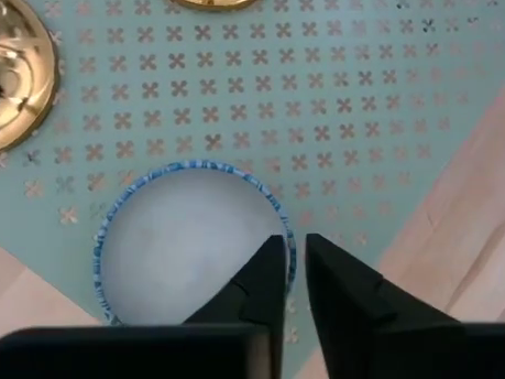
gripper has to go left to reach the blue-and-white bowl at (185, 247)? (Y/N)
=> Y
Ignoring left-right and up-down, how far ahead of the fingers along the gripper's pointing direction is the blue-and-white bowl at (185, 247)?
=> 0.021 metres
